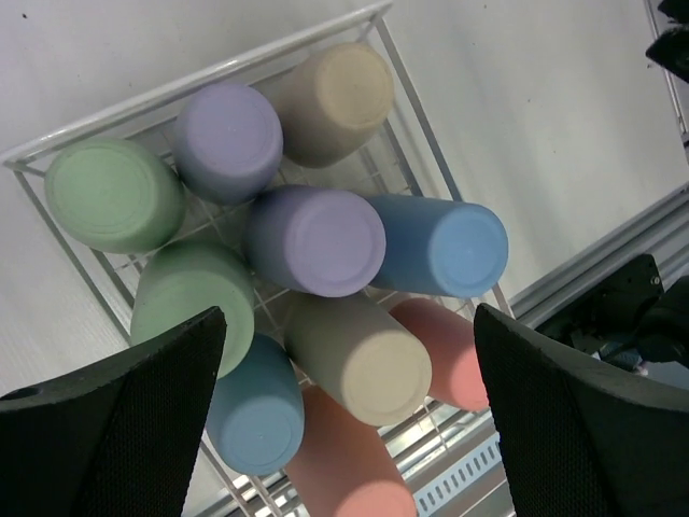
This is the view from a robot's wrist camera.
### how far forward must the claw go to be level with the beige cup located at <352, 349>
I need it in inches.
1.5

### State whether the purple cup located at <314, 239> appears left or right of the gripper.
left

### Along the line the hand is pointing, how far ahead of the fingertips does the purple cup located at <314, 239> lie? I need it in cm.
7.6

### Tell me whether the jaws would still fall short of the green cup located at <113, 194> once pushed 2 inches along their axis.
Yes.

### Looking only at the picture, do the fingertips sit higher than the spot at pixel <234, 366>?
Yes.

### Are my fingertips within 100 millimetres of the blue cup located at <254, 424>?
No.

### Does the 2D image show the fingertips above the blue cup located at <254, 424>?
Yes.

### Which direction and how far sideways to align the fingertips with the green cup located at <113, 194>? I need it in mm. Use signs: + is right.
-121

